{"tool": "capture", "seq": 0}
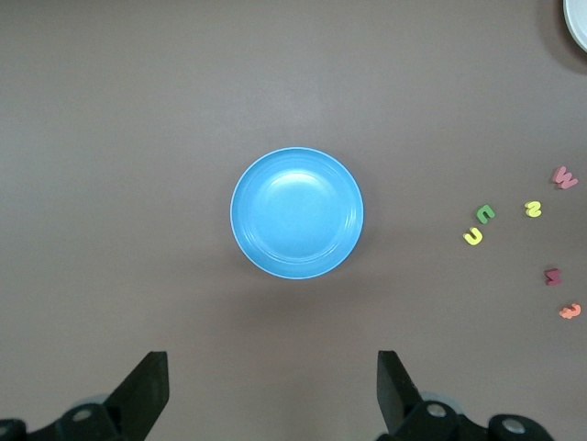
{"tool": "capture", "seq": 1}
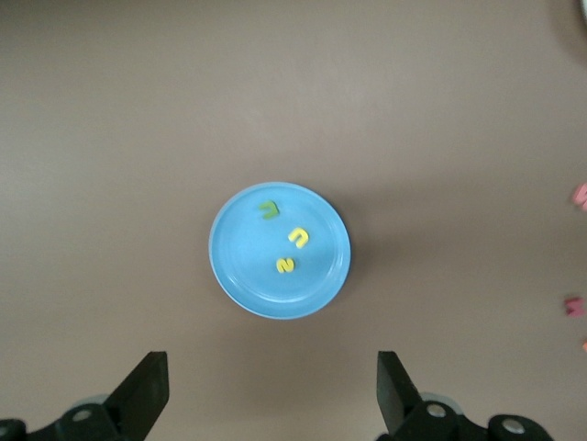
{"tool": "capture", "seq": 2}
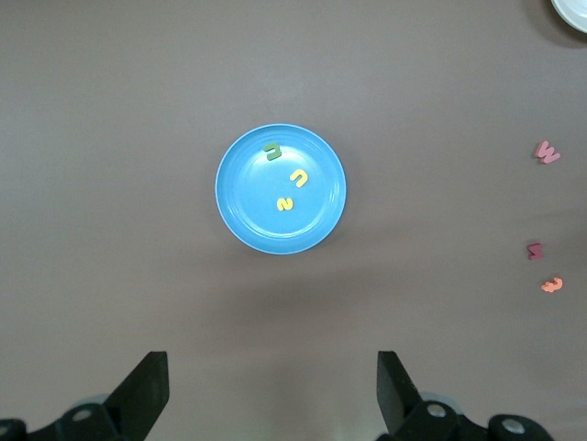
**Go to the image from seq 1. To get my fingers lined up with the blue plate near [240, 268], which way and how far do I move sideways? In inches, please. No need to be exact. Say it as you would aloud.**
Left by three inches

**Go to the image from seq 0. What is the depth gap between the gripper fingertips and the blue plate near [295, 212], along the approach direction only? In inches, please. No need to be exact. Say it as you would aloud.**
Fifteen inches

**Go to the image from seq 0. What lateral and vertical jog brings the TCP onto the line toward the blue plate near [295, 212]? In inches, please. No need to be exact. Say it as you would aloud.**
Right by zero inches, up by two inches

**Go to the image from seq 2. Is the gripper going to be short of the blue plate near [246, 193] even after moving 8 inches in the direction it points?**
Yes

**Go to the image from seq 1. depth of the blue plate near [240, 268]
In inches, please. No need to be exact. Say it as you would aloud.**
Twenty inches

